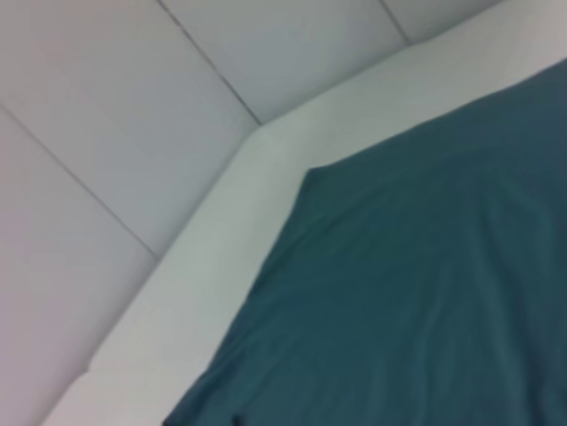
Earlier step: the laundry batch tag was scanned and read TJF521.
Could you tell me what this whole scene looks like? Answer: A dark teal piece of cloth, possibly a garment, lies on a plain white surface. Behind it are pale panels separated by thin dark lines, and the whole view is tilted and a little blurry.
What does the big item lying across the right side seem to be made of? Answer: It seems to be made of soft, lightly wrinkled fabric.
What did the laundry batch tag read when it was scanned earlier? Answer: TJF521
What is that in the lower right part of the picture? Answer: A dark teal cloth, possibly a shirt
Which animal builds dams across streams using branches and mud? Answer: The beaver
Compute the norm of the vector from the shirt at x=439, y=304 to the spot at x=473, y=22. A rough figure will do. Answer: 551 mm
